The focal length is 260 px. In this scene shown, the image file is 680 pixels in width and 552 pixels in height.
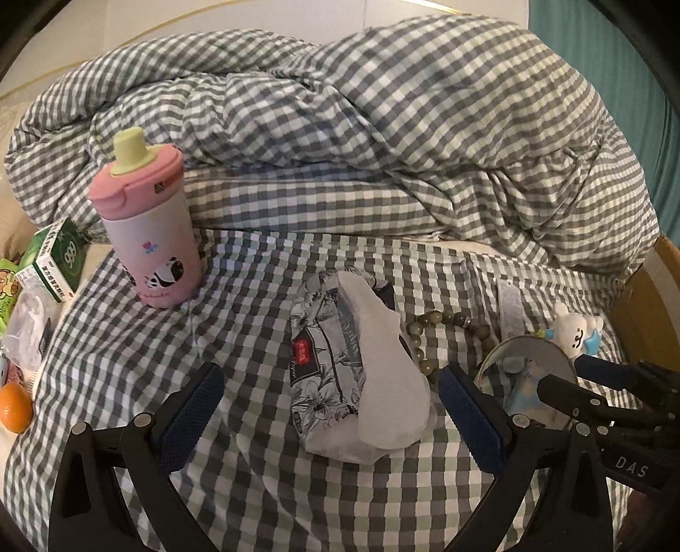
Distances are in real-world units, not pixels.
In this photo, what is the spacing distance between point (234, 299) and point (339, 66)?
234mm

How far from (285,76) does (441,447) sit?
1.138ft

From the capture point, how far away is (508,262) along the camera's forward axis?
0.26m

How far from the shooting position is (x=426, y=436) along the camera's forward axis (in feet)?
0.46

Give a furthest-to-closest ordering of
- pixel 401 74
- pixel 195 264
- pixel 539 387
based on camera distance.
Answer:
pixel 195 264, pixel 401 74, pixel 539 387

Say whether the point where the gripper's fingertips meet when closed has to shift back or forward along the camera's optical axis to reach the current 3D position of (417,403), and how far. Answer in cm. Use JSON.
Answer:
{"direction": "back", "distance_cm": 3.2}

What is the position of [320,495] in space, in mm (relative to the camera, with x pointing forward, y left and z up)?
(114, 5, -115)

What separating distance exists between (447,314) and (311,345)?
12.3 cm

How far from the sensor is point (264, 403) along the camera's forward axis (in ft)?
0.51

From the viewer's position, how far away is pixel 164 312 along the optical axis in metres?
0.21

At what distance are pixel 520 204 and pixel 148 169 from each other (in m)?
0.38

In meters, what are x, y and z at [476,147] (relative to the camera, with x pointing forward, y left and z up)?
(0.207, -0.149, 0.147)

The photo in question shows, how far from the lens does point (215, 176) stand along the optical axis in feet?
0.81

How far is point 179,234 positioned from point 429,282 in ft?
0.75

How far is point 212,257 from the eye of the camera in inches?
10.18

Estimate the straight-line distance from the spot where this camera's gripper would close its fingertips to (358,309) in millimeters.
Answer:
30

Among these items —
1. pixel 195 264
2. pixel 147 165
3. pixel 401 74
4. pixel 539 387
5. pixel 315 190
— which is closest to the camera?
pixel 539 387

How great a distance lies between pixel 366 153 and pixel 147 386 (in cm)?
26.9

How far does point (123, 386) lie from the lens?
0.461ft

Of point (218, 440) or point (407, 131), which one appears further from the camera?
point (407, 131)

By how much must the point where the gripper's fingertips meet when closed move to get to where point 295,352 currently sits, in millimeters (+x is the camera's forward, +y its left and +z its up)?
(32, 22, -4)

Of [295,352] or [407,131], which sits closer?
[295,352]

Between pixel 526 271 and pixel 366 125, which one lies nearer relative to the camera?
pixel 366 125

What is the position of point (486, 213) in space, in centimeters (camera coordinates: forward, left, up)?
(27.0, -19.2, 9.5)

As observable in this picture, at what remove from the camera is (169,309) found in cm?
21.4

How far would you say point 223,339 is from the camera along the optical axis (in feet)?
0.63

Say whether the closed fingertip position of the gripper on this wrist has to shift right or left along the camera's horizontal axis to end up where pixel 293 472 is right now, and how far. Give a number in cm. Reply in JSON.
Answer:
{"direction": "left", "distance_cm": 2.0}
